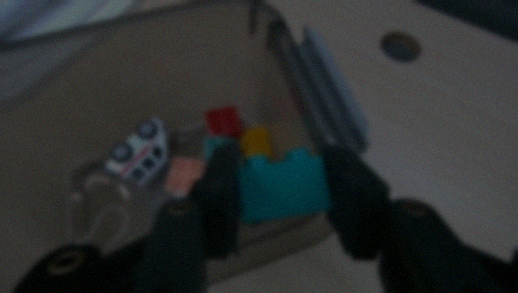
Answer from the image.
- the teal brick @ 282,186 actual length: 30 mm
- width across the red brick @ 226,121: 33 mm
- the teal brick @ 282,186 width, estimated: 18 mm
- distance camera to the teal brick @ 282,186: 91 mm
